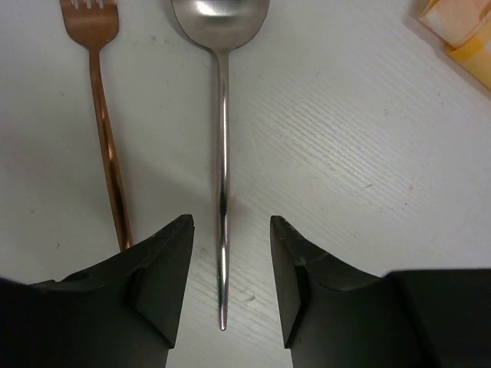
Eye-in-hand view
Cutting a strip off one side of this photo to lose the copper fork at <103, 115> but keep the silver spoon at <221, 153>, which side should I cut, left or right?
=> left
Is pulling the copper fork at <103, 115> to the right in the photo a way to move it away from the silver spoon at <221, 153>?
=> no
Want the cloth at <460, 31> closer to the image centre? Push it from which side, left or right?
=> right
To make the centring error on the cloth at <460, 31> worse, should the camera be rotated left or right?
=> left
